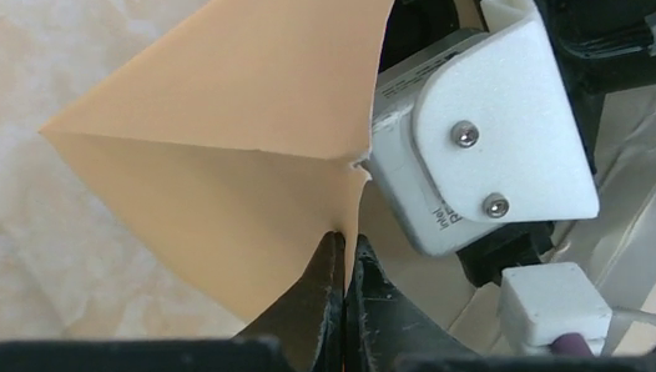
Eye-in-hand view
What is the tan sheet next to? The tan sheet is next to a silver and white camera-like device.
If you stretched a string from the spot at (235, 126) straight to pixel (515, 256), how long would it be (centimeters)? Around 7.7 centimetres.
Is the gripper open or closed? Closed, or nearly so
Which of pixel (34, 132) and pixel (274, 107) is at the greater distance from the camera? The farther one is pixel (34, 132).
Where along the depth axis is the spot at (235, 126), counting from the camera (centimeters)? 13.6 centimetres from the camera.
how far away is pixel (550, 134) from the camera in this shot
Use centimeters. Estimated at 11.6 centimetres.
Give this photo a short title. Gripper Holding Folded Tan Sheet
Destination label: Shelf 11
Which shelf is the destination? Shelf 11
